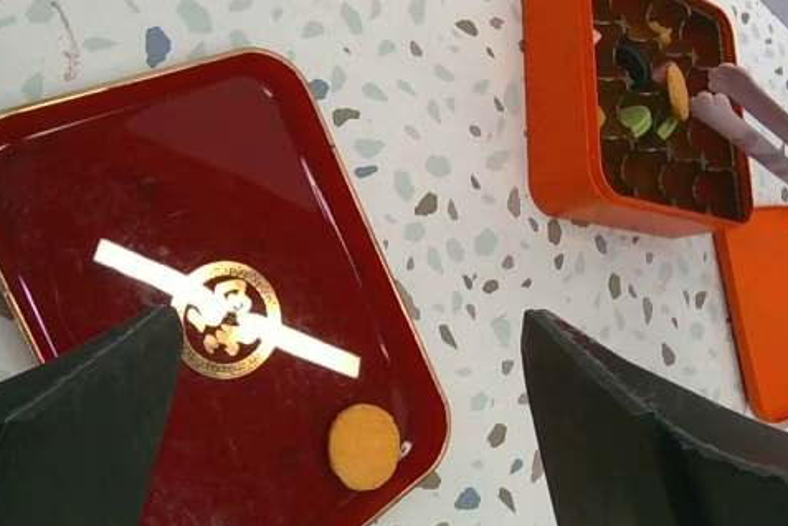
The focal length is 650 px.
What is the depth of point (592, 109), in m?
0.41
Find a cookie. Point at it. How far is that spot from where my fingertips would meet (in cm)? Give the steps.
Where the fingertips would meet: at (350, 323), depth ≈ 14.8 cm
Cookie: at (364, 445), depth ≈ 32.9 cm
Ahead = object depth - fingertip depth = 32.9 - 14.8 = 18.1 cm
Right of the fingertips ≈ -0.3 cm
Down from the fingertips ≈ 9.3 cm
Distance = √(ahead² + right² + down²) = √(18.1² + (-0.3)² + 9.3²) = 20.4 cm
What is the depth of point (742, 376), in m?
0.55
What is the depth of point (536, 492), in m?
0.40
